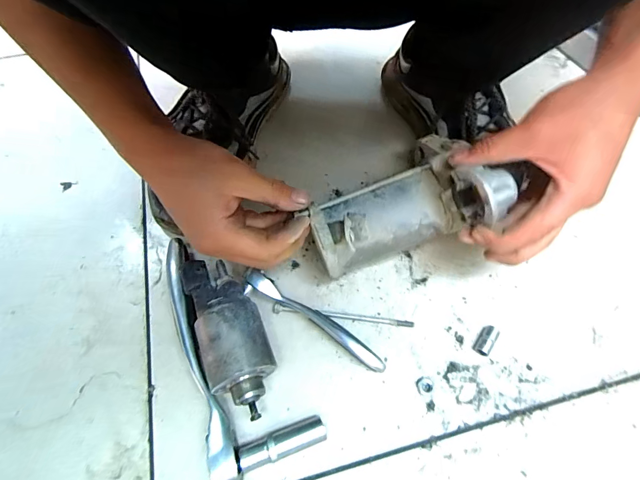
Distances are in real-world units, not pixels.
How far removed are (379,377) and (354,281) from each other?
0.291 ft

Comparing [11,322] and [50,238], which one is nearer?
[11,322]

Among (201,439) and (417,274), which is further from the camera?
(417,274)

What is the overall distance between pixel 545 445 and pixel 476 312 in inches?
4.33

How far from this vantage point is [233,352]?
0.265 m

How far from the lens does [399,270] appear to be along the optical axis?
0.350 meters

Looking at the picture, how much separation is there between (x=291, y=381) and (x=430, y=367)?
0.388 ft

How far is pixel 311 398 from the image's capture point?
0.296 m

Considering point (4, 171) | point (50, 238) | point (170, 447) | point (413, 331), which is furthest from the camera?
point (4, 171)

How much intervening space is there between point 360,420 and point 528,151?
237 millimetres

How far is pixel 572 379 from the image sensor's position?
0.301 m

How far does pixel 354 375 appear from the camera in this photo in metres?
0.305

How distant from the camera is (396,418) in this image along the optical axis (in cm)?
28.8

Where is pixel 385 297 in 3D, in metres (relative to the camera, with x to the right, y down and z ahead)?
(0.062, 0.054, 0.337)

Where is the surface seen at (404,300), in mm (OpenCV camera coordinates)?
(79, 57, 336)

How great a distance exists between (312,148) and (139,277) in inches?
9.43

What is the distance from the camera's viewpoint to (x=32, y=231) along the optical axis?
0.380m

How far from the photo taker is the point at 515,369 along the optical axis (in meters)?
0.305

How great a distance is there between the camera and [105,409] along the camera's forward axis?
0.958 feet

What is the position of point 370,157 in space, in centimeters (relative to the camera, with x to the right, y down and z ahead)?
(5.9, -9.6, 41.9)

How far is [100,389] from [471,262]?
0.352m

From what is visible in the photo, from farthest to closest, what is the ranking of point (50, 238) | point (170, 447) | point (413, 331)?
point (50, 238)
point (413, 331)
point (170, 447)
